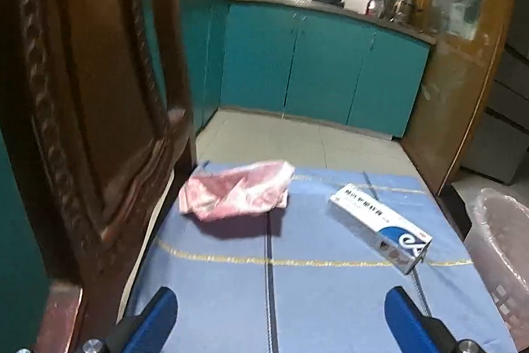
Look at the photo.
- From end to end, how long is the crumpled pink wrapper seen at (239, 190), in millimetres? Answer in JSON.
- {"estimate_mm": 133}
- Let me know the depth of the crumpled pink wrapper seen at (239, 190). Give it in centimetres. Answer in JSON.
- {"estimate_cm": 30.7}
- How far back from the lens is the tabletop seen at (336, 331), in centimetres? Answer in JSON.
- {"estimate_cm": 25.8}
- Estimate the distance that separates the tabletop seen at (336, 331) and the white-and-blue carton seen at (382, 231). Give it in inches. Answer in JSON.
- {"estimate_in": 5.0}
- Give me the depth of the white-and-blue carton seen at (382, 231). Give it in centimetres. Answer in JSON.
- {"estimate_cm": 31.3}
